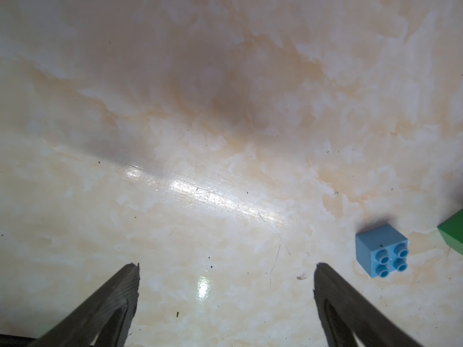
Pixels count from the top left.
TCP lateral offset to the light blue brick at pixel x=381, y=243 (mm; use signs: + is left): -132
the light blue brick at pixel x=381, y=243 depth along approach from the gripper tips (mm): 56
